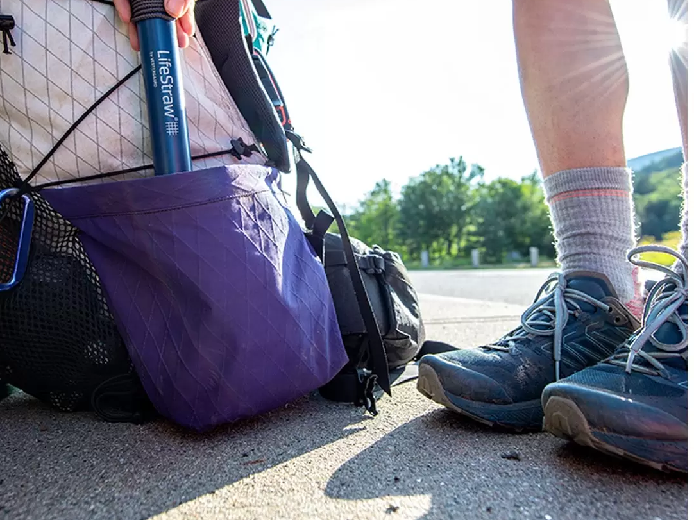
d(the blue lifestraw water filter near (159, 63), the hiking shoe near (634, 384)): 43 cm
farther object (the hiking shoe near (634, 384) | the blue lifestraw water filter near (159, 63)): The blue lifestraw water filter
